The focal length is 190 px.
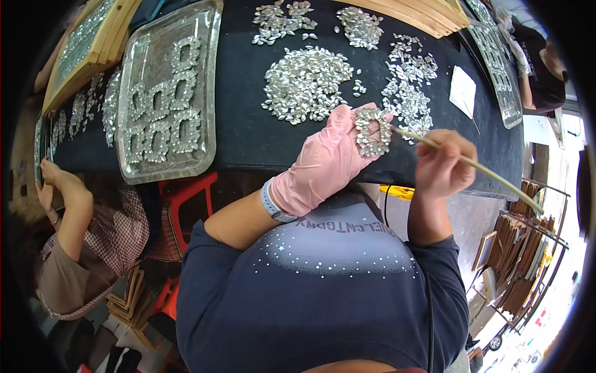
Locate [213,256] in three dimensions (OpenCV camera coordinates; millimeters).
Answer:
(-126, 89, 243)

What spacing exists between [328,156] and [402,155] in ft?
0.475

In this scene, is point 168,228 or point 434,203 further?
point 168,228

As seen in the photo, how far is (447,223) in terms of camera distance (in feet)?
0.852

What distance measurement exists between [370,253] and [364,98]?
0.205 meters

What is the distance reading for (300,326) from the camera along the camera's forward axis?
145 millimetres

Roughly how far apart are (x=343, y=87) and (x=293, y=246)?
21.7cm

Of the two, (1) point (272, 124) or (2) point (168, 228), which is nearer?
(1) point (272, 124)

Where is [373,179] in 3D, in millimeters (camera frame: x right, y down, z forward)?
(106, -22, 265)

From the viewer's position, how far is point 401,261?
0.206m

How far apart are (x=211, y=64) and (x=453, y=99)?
1.331ft

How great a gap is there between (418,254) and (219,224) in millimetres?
324

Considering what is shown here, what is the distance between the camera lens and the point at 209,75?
19.1 cm

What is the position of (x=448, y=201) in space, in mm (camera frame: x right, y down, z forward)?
(1087, 47, 1096)

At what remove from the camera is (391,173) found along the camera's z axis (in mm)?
260

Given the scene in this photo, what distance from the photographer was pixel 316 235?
0.754 ft

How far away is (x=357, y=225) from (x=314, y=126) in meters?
0.145

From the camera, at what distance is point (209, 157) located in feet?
0.721

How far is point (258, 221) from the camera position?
0.845 feet

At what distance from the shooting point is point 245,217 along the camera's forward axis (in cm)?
25.8
